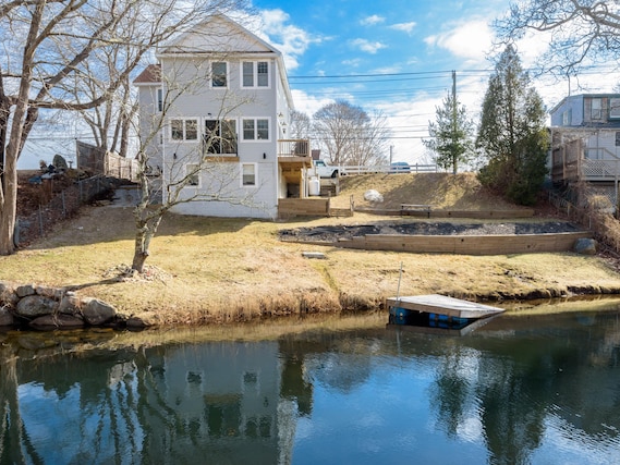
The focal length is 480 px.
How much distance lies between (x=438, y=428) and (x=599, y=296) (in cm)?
1415

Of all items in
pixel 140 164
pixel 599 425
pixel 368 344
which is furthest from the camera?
pixel 140 164

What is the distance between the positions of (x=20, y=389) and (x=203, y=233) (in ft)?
44.8

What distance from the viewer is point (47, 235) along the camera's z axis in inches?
859

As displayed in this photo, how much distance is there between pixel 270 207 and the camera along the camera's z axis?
27.0 metres

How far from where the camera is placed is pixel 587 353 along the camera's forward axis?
12.7 m

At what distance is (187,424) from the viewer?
29.3 ft

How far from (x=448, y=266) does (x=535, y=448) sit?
12912mm

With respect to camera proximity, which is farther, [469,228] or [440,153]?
[440,153]

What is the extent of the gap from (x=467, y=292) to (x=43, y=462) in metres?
14.8

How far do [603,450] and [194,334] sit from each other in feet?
34.7

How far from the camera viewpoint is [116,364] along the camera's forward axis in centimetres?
1212

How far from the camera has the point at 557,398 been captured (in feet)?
31.8

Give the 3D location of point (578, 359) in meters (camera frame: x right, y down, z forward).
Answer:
(6.89, 3.28, 12.17)

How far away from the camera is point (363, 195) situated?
110 ft

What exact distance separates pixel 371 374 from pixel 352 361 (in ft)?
3.28

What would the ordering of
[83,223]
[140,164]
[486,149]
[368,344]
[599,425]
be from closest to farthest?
[599,425] → [368,344] → [140,164] → [83,223] → [486,149]

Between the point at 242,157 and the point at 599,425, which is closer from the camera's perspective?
the point at 599,425

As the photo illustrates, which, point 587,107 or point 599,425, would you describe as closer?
point 599,425

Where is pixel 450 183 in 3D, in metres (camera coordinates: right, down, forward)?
(10.09, -3.52, 34.19)

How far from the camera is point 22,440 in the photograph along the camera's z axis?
27.2 ft

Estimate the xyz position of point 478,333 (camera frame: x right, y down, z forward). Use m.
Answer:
(5.16, 3.09, 14.54)

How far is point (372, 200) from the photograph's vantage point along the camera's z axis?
32.5 meters
